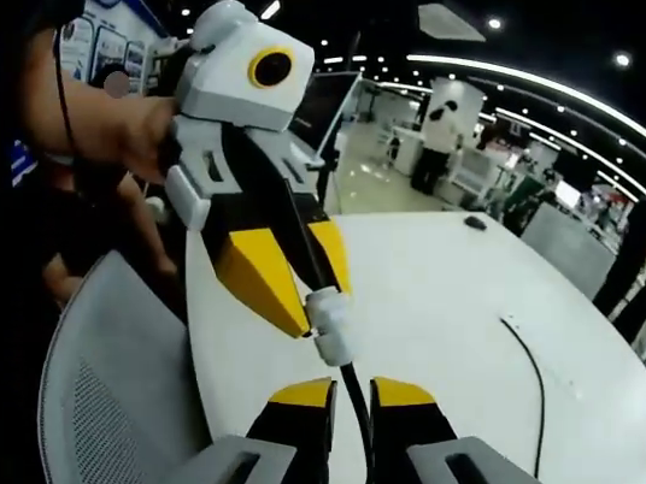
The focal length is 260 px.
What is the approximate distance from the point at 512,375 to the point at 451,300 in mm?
208

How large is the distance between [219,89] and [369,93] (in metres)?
6.255

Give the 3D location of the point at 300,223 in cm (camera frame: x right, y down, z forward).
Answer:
(-1.1, -0.9, 12.7)

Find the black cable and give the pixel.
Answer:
(362, 415)

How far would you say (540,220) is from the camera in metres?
0.822

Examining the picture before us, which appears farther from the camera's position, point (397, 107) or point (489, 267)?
point (397, 107)

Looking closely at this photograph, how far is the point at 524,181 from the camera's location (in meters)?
1.913

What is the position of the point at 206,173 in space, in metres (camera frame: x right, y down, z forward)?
(-0.054, -0.032, 0.106)

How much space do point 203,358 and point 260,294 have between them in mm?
274

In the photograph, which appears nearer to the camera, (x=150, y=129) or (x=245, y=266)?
(x=245, y=266)

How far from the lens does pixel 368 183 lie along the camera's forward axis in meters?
3.370

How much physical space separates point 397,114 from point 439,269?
5651 millimetres

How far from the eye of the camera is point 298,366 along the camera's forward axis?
1.017ft

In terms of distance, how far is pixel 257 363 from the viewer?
304mm

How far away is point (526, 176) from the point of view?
74.95 inches

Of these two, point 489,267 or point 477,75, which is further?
point 477,75

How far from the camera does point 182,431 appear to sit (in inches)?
7.72

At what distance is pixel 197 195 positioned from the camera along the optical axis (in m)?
0.100
